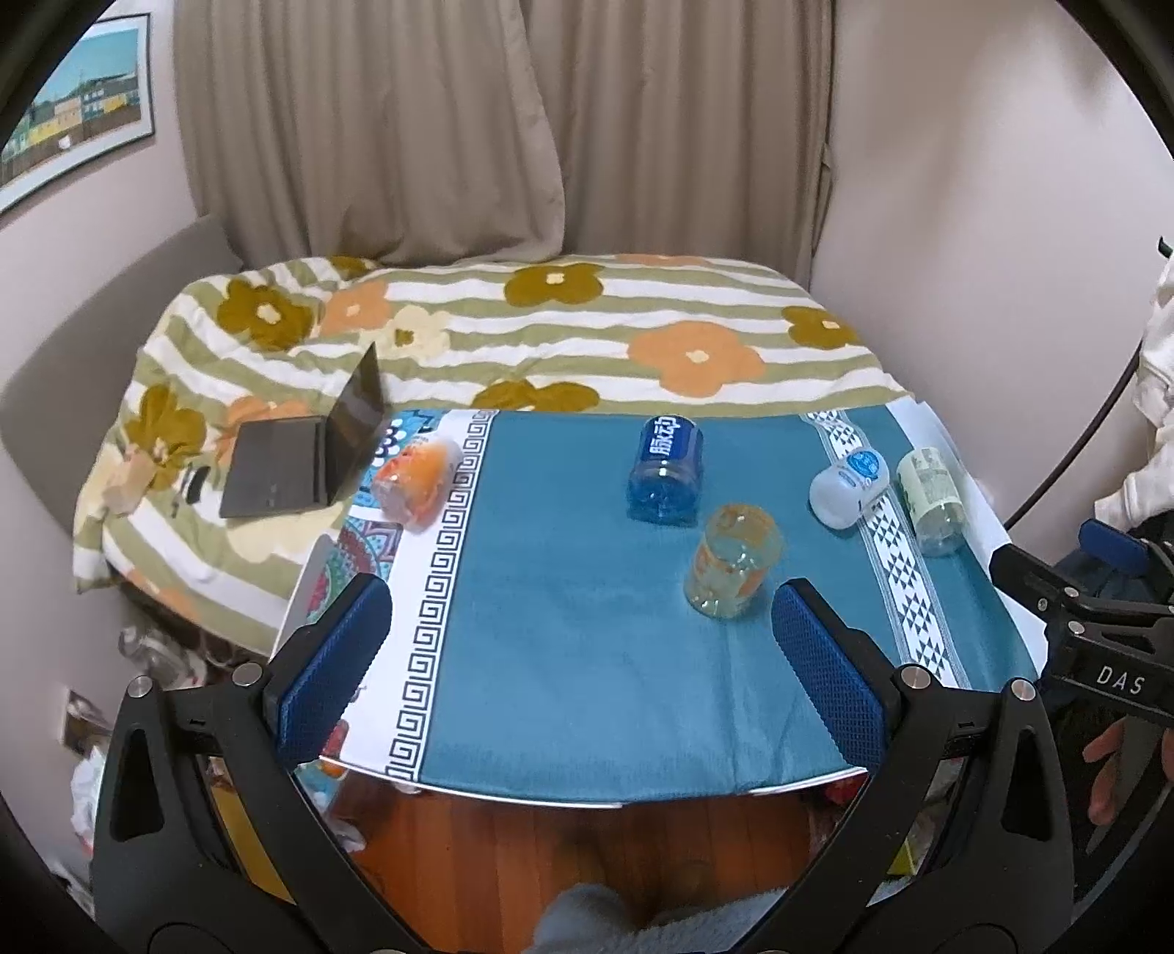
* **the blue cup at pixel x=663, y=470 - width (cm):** 6.2
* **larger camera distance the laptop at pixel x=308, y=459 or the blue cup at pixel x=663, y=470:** laptop
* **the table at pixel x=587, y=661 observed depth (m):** 0.317
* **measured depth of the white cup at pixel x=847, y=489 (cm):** 36.2
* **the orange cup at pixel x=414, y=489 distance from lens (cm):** 38.3
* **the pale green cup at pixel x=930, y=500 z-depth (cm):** 35.4
